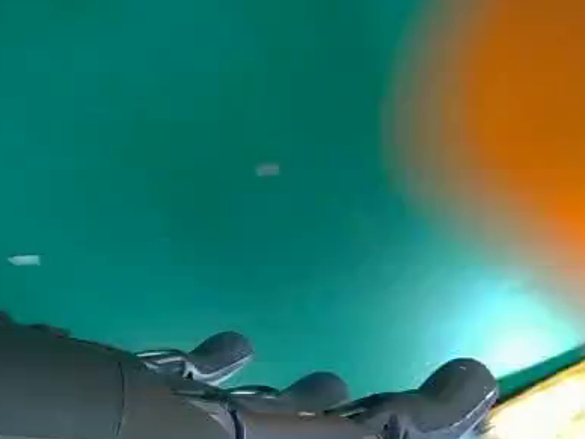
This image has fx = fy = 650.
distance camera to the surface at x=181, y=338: 10.7 in
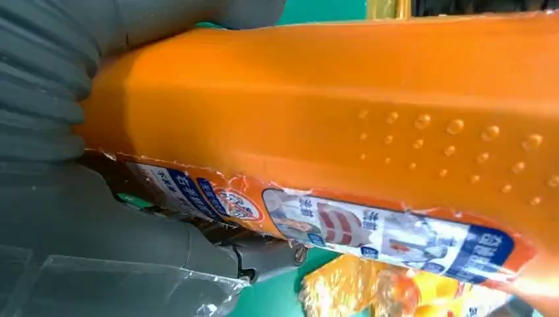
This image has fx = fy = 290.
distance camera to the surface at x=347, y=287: 15.1 in
